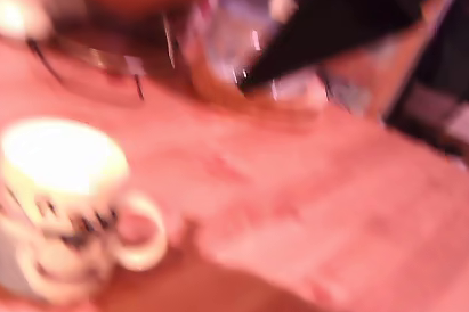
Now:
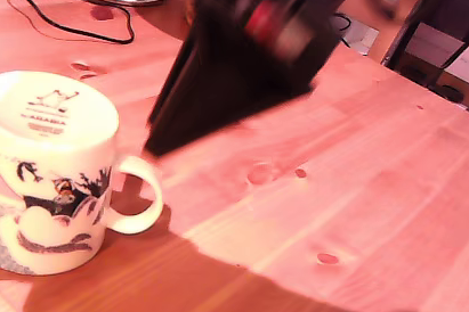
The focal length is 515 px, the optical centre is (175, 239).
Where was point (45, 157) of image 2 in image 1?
[62, 195]
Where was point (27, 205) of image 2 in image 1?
[45, 236]
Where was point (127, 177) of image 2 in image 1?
[134, 219]
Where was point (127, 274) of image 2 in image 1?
[133, 303]
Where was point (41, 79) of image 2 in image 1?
[60, 128]
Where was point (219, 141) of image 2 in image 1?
[220, 188]
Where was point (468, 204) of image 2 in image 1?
[457, 247]
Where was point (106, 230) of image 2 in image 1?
[116, 265]
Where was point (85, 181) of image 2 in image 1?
[97, 218]
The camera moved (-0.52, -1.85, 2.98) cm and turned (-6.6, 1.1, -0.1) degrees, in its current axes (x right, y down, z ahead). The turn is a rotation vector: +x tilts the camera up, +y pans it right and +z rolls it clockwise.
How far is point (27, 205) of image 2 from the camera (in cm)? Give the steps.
Match in image 1: (45, 236)
Lens distortion: small
Corrected for the turn = (45, 236) rotated by (6.6, -1.1, 0.1) degrees = (33, 176)
Parallax in y = 176 - 205 = -29 px
Pixels from centre = 176 - 239 = -63 px
Depth = (focal length × move down - pixels from centre × move ahead) / parallax = (515 × (-1.85) - (-63) × 2.98) / (-29) = (-952.75 - (-187.74)) / (-29) = -765.01 / (-29) = 26.4 cm
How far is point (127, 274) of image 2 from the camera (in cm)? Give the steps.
Match in image 1: (133, 303)
Lens distortion: small
Corrected for the turn = (133, 303) rotated by (6.6, -1.1, 0.1) degrees = (123, 243)
Parallax in y = 243 - 274 = -31 px
Pixels from centre = 243 - 239 = 4 px
Depth = (focal length × move down - pixels from centre × move ahead) / parallax = (515 × (-1.85) - 4 × 2.98) / (-31) = (-952.75 - 11.92) / (-31) = -964.67 / (-31) = 31.1 cm
